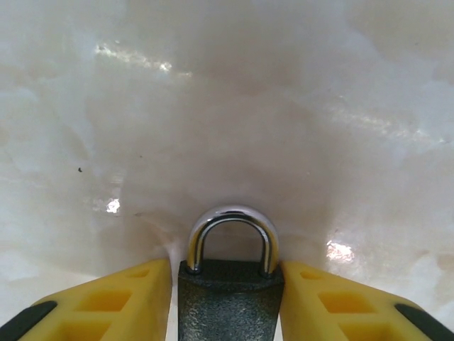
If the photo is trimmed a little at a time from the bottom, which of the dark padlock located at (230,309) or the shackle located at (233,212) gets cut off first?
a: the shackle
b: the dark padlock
b
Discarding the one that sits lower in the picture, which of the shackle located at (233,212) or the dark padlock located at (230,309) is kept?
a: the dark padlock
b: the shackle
b
